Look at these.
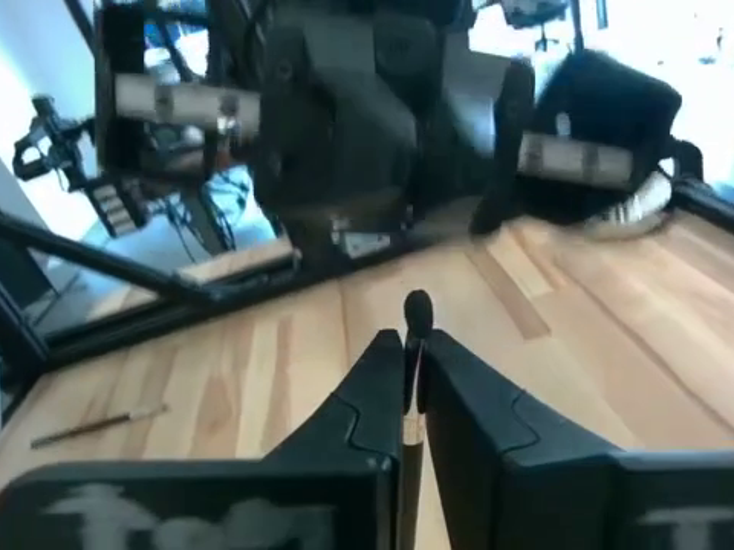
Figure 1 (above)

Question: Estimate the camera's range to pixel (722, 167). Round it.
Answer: Somewhere near 215cm.

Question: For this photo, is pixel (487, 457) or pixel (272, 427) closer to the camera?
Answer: Pixel (487, 457) is closer to the camera.

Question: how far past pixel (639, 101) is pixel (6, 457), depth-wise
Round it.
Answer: Pixel (6, 457) is farther by 31cm.

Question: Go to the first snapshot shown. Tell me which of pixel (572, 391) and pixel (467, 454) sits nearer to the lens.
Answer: Pixel (467, 454).

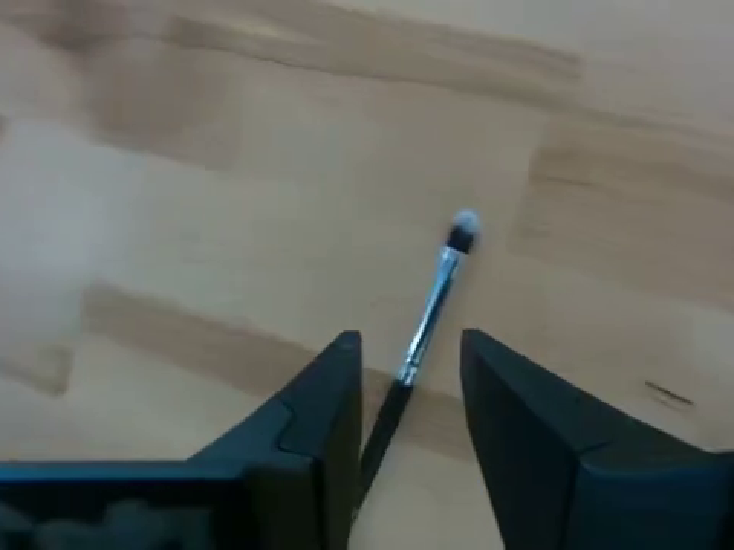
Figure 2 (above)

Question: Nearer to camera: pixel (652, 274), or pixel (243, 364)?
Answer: The closer one is pixel (652, 274).

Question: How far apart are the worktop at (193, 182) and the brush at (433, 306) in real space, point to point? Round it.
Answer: approx 8cm

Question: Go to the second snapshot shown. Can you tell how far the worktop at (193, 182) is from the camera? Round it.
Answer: Somewhere near 16cm.

